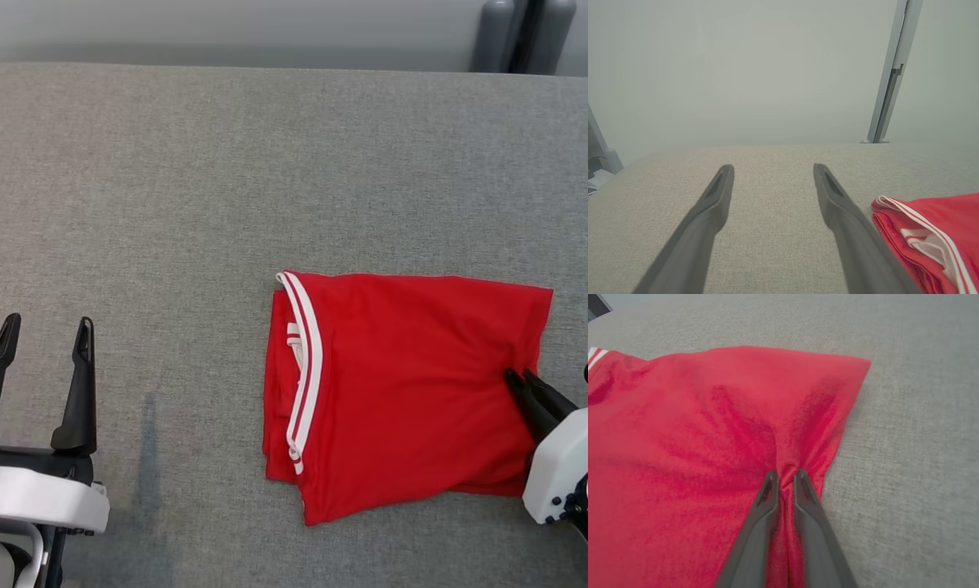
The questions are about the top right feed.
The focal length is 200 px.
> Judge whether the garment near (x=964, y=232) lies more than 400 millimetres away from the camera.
No.
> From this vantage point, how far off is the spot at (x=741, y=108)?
657 millimetres.
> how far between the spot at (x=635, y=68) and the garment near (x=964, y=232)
783 millimetres.
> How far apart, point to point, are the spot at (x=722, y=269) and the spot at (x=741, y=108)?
526 millimetres.
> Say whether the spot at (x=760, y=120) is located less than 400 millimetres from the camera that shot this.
No.
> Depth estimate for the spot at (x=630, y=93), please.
599 millimetres.
